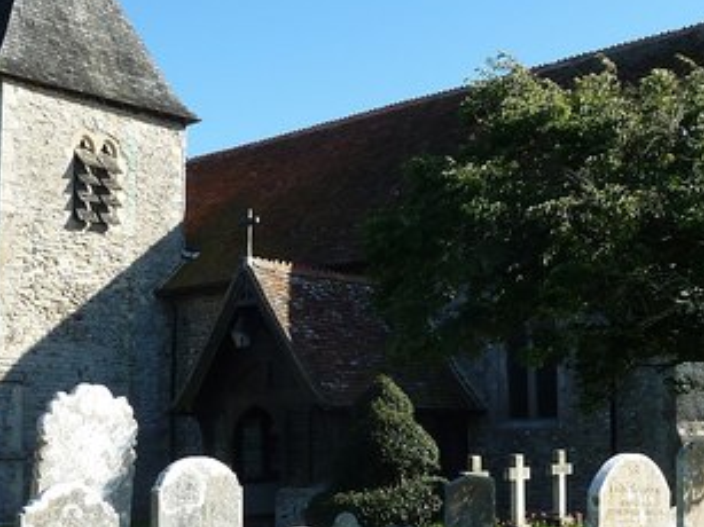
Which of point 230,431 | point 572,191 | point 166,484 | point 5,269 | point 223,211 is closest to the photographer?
point 166,484

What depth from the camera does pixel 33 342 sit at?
24.6 m

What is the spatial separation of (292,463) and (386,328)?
301 centimetres

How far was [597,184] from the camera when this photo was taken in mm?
12688

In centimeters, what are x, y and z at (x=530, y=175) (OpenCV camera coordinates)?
(207, -101, 1351)

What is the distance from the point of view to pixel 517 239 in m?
13.3

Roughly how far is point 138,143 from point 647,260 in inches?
675

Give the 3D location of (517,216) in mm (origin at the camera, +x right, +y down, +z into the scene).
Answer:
(1855, -524, 13121)

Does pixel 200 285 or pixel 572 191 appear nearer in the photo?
pixel 572 191

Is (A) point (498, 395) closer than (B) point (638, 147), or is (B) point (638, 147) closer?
(B) point (638, 147)

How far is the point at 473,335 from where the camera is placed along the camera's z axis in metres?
14.2

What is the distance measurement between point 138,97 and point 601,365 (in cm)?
1661

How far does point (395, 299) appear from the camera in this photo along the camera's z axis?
14.6 meters

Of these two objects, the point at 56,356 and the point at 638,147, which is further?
the point at 56,356

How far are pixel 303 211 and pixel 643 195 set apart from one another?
14623mm

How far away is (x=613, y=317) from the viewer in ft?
41.6

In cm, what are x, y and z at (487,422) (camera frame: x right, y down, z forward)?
(245, 288, 2091)

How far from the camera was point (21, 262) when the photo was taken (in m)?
24.6

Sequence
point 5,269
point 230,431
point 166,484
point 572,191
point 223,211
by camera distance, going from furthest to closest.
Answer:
1. point 223,211
2. point 5,269
3. point 230,431
4. point 572,191
5. point 166,484

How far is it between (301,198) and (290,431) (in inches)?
350

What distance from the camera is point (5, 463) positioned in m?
23.5

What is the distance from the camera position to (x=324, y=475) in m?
18.2

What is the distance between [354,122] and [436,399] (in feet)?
34.7
